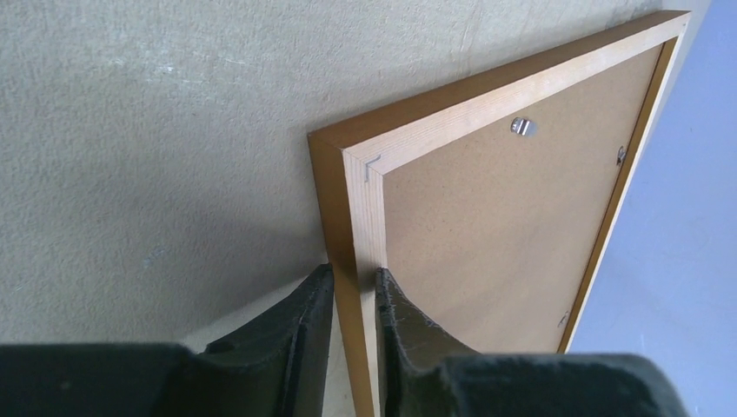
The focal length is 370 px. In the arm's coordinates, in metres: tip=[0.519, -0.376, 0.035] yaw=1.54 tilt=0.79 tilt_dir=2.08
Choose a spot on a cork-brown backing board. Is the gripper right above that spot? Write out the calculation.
Cork-brown backing board: at (494, 203)
Spot straight below the gripper: (354, 273)
Offset right in the picture: about 0.101 m
Offset up in the picture: about 0.000 m
Picture right, in the arm's axes = (cos(yaw), sin(yaw)) = (cos(1.54), sin(1.54)) = (0.031, 1.000)
Picture up, in the arm's axes = (-sin(yaw), cos(yaw)) = (-1.000, 0.031)
Move = offset right * picture right + offset up * picture up = 0.101 * (0.031, 1.000) + 0.000 * (-1.000, 0.031) = (0.003, 0.101) m
Goal = tip + move = (0.519, -0.376) + (0.003, 0.101) = (0.522, -0.275) m
Distance to move = sqrt(0.003^2 + 0.101^2) = 0.101 m
Lined up (within 0.02 m)? 0.101 >= 0.02, so no
